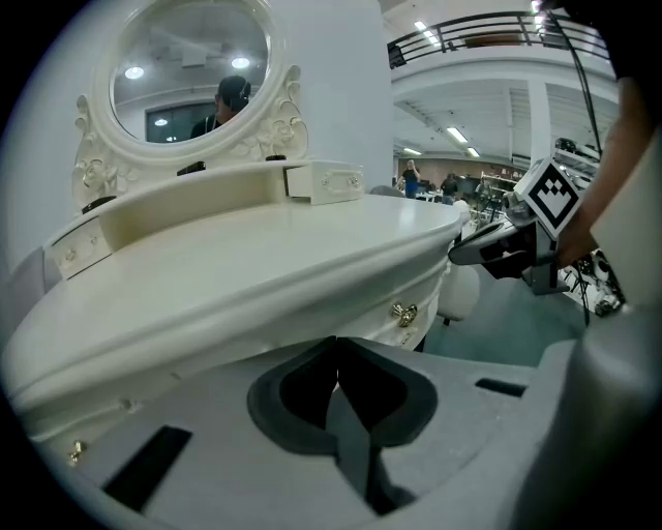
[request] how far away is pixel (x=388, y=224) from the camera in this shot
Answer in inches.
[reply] It's roughly 5.9 inches from the lens.
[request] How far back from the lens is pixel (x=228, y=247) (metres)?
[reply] Maybe 0.123 metres.
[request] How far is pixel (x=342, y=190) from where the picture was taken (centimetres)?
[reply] Depth: 29.0 centimetres.
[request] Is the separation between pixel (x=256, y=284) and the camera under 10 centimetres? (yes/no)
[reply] yes
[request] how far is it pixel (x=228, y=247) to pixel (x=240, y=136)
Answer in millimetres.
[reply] Close to 379 millimetres.
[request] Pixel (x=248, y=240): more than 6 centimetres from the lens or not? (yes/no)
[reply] yes
